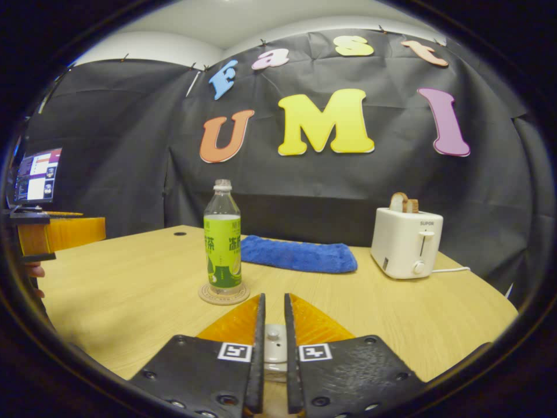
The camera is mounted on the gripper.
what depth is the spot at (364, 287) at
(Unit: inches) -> 12.0 in
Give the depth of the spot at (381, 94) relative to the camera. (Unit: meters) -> 0.483 m
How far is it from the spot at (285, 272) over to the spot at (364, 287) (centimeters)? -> 17.4 cm
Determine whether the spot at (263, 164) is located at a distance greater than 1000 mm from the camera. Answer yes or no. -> no
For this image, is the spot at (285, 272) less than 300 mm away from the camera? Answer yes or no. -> no
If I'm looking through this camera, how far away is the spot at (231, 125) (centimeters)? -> 80.2 cm
